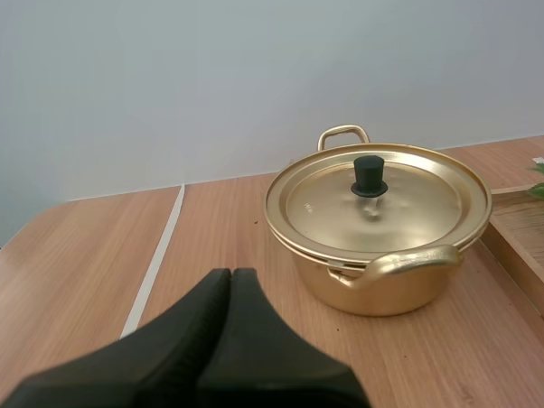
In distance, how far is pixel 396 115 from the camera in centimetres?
45.8

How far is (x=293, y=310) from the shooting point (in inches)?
11.33

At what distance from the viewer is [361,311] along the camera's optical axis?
0.861 feet

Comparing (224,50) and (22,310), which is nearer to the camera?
(22,310)

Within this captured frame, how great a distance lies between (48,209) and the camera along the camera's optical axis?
20.23 inches

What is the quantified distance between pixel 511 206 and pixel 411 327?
18.1 cm

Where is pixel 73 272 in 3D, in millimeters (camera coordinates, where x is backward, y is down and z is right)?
(-376, 73, -213)

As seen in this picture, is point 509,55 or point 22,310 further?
point 509,55

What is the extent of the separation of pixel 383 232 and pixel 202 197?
290mm

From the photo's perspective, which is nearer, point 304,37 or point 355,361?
point 355,361

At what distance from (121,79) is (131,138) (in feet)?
0.253

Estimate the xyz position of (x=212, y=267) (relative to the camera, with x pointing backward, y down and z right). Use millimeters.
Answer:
(-348, 63, -59)

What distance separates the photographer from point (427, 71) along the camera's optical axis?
428 mm

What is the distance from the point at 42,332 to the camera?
307 millimetres

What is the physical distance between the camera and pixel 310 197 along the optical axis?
0.954ft

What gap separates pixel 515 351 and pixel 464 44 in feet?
1.136

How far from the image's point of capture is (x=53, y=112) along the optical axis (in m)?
0.457

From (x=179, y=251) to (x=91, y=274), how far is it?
9.4 cm

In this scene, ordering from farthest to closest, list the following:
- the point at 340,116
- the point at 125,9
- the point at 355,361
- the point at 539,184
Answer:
the point at 340,116 > the point at 125,9 > the point at 539,184 > the point at 355,361

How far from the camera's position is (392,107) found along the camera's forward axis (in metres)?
0.452

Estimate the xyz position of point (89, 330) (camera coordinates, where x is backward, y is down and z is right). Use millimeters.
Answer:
(-300, 110, -158)

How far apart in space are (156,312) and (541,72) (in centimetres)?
51.7

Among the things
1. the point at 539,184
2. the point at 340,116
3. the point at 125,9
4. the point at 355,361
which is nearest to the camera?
the point at 355,361
